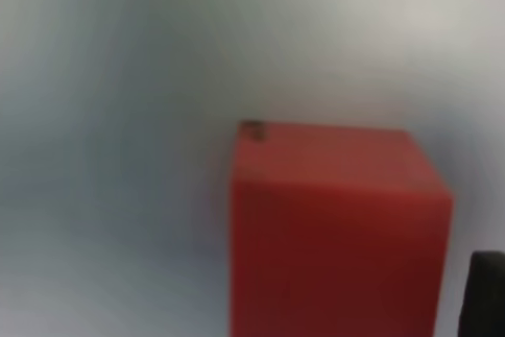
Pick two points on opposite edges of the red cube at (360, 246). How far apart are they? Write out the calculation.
Actual span ≈ 3.9 cm
Opposite edges: (230, 238), (446, 252)
Apparent span = √((446 - 230)² + (252 - 238)²) = 216 px
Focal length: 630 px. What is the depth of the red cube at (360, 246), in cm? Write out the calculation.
Depth = focal length × actual span / apparent span = 630 × 3.9 / 216 = 11.4 cm
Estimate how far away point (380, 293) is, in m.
0.118
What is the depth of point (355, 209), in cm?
11.5
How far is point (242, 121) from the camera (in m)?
0.149
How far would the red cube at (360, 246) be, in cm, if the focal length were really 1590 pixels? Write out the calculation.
Depth = focal length × actual span / apparent span = 1590 × 3.9 / 216 = 28.7 cm
